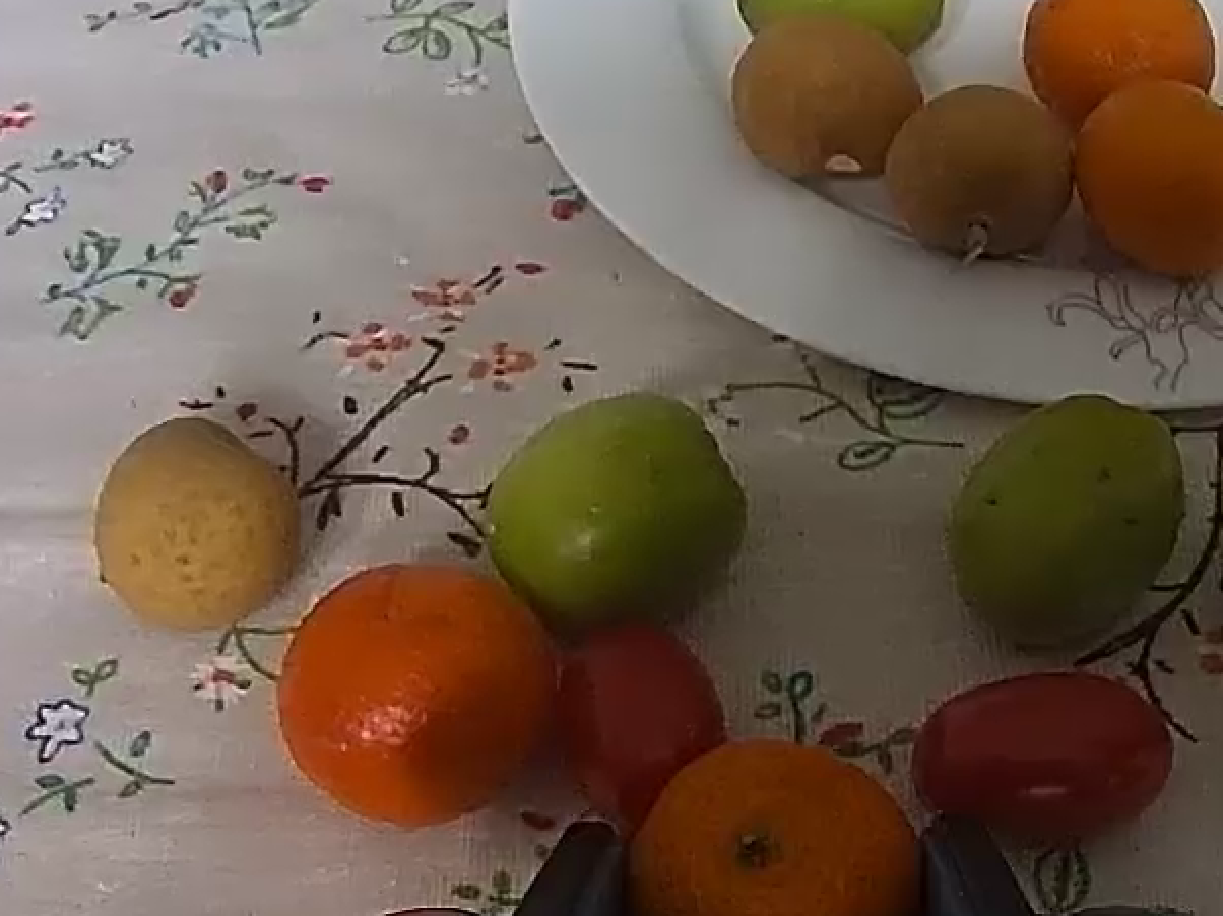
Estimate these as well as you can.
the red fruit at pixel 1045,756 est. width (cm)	2.1
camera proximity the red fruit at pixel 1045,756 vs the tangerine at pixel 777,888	tangerine
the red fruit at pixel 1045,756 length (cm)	3.2
